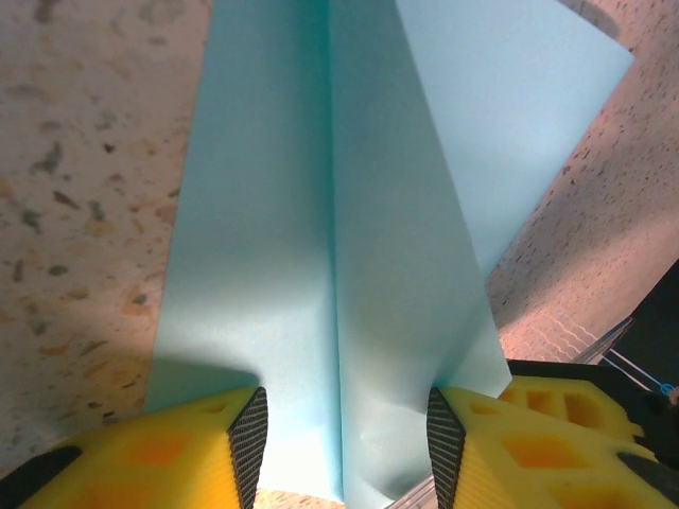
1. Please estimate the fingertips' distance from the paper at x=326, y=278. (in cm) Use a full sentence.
The paper at x=326, y=278 lies roughly 3.2 centimetres from the fingertips.
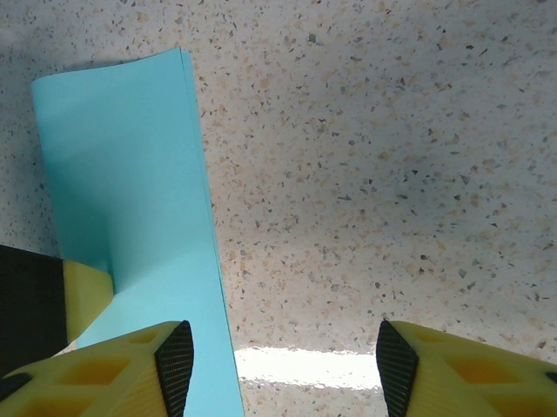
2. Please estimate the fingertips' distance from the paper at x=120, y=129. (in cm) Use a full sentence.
The paper at x=120, y=129 lies roughly 15.2 centimetres from the fingertips.
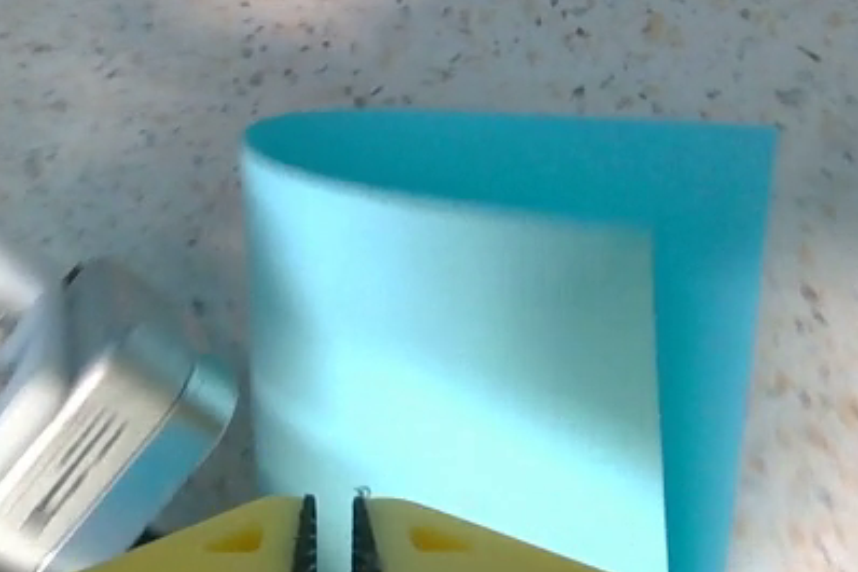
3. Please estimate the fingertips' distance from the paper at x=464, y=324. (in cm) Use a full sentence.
The paper at x=464, y=324 lies roughly 6.7 centimetres from the fingertips.
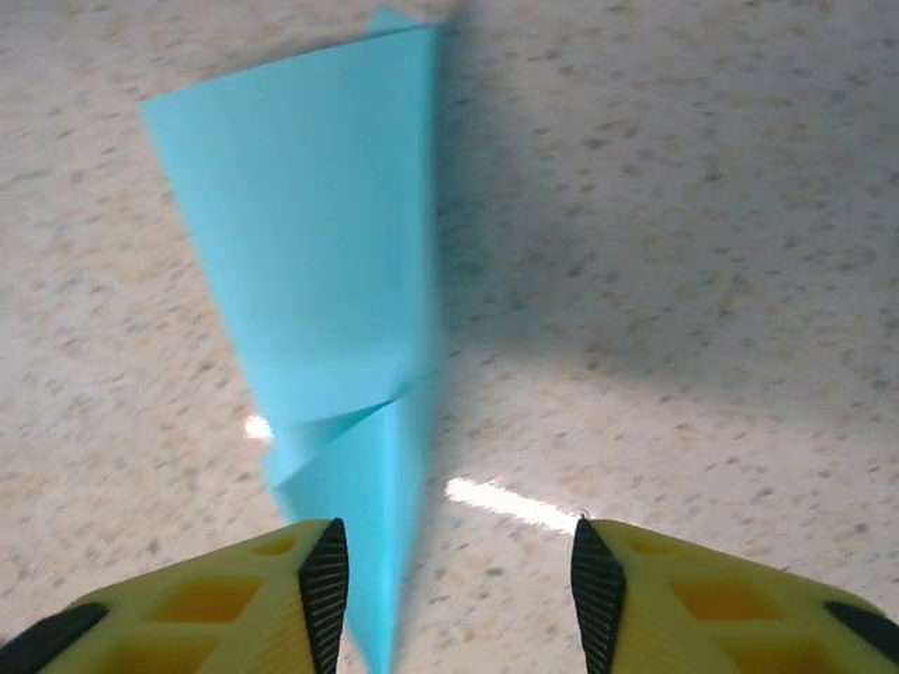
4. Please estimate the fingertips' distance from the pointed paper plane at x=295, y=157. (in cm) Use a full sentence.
The pointed paper plane at x=295, y=157 lies roughly 11.6 centimetres from the fingertips.
